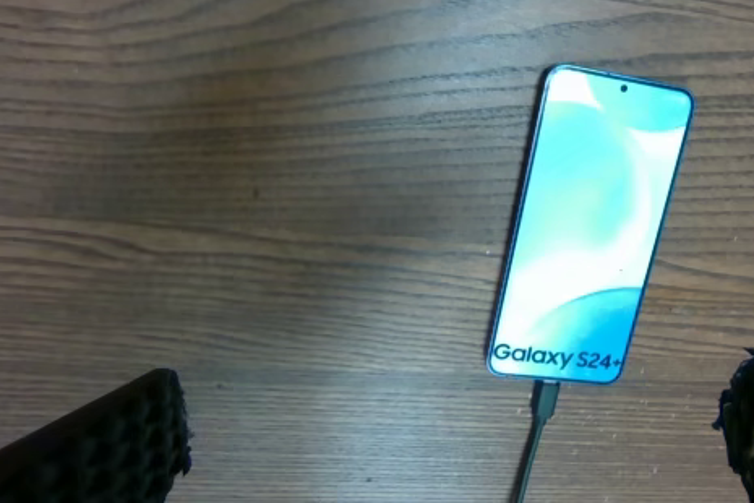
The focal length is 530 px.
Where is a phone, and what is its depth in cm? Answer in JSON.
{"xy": [612, 119], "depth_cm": 24.7}
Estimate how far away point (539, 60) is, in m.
0.245
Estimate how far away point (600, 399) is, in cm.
29.5
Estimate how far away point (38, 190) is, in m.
0.230
